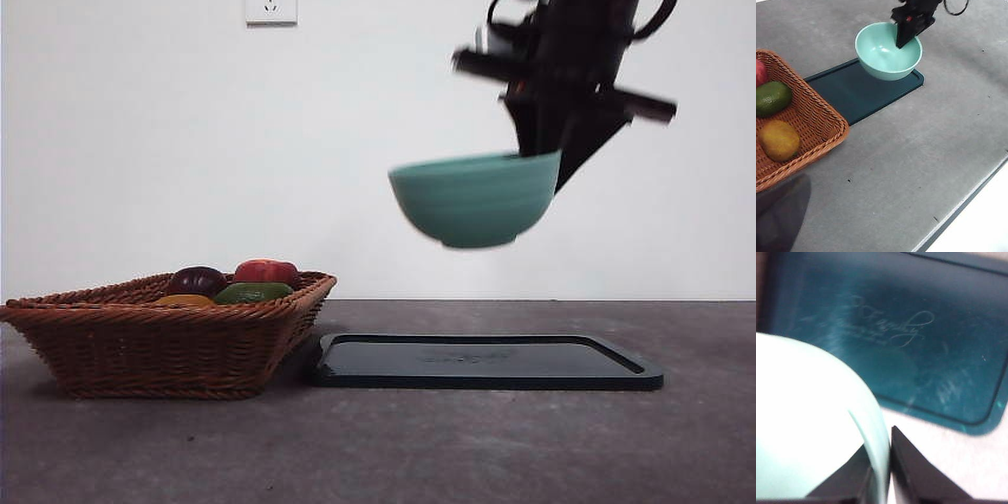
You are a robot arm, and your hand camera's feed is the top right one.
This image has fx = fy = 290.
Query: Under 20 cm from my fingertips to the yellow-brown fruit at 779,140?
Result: No.
